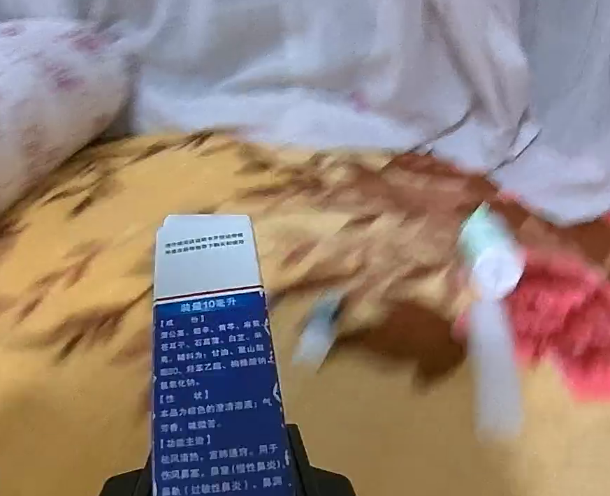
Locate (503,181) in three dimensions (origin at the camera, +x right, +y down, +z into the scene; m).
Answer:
(0.257, -0.094, 0.511)

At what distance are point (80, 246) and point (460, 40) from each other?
496mm

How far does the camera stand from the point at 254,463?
0.08 metres

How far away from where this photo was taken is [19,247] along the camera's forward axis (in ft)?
1.42

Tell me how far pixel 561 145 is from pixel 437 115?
0.569ft

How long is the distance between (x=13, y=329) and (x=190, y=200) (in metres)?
0.25

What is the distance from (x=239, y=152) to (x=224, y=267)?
19.69 inches

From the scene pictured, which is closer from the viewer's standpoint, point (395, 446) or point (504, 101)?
point (395, 446)

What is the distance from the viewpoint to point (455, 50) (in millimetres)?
477

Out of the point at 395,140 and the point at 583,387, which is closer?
the point at 583,387

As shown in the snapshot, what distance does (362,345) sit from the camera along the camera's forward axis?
0.32 meters

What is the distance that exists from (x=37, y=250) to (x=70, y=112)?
0.25 metres

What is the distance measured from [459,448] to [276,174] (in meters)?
0.40

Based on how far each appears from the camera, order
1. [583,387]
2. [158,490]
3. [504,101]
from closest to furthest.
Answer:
[158,490] < [583,387] < [504,101]

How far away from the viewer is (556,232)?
44.0 centimetres

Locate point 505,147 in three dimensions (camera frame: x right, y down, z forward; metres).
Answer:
(0.263, -0.141, 0.510)

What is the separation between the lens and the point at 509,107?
46.9 centimetres

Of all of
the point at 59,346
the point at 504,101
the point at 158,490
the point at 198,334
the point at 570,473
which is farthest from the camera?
the point at 504,101

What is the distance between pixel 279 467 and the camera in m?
0.08

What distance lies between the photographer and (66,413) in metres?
0.24

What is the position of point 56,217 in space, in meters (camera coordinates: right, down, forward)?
(-0.305, -0.050, 0.476)

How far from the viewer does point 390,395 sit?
278 mm

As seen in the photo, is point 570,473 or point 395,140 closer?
point 570,473
